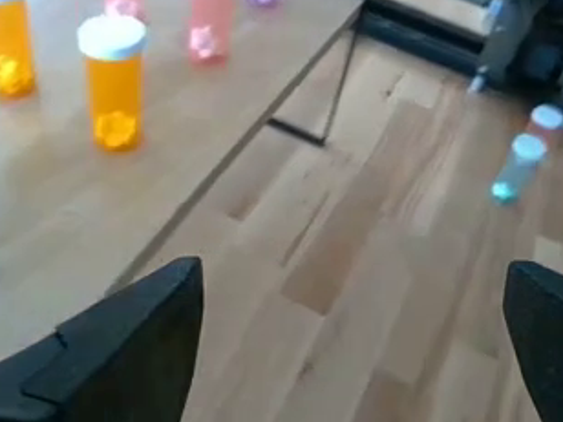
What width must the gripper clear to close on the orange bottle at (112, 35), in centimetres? 2.3 cm or so.
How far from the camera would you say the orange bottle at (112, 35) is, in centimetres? Approximately 24.9 cm.
